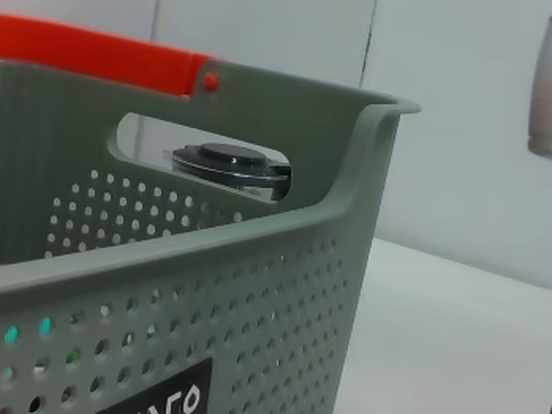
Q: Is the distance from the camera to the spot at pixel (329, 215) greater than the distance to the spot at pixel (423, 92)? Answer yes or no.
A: no
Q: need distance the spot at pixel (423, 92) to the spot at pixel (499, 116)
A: 8.3 cm
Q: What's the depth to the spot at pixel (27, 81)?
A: 51.3 cm
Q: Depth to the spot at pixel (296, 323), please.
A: 35.0 cm
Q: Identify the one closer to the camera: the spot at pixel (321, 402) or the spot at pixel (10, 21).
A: the spot at pixel (321, 402)
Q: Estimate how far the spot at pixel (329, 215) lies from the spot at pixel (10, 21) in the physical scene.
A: 25.7 cm
